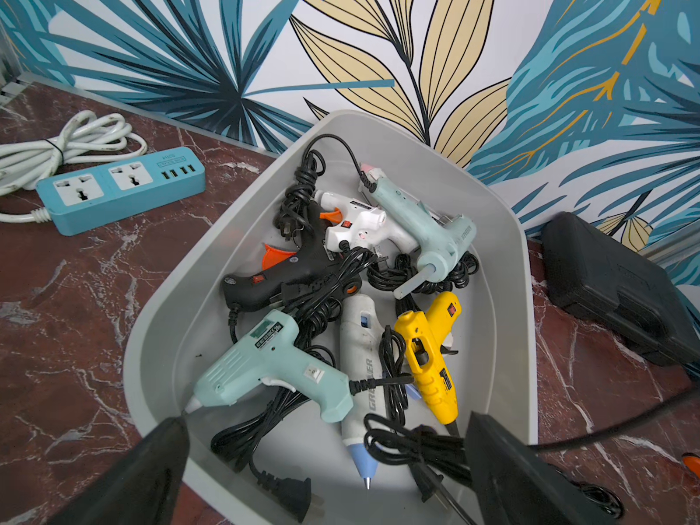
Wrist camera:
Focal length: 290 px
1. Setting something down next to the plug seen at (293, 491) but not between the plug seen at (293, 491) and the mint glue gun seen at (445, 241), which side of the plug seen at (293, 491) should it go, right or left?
left
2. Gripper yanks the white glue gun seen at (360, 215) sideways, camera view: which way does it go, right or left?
left
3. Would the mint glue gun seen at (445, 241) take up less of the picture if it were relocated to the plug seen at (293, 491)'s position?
no
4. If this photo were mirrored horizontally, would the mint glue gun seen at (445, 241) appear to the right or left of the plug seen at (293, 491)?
left
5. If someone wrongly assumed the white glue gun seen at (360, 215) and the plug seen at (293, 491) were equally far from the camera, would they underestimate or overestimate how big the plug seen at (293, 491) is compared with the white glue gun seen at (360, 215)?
overestimate
